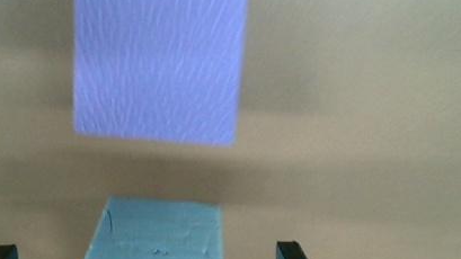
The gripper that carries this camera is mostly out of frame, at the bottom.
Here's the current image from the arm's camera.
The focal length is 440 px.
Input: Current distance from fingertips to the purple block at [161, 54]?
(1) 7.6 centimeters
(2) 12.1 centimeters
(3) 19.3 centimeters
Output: 1
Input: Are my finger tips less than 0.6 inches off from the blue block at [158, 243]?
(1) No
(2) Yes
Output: 1
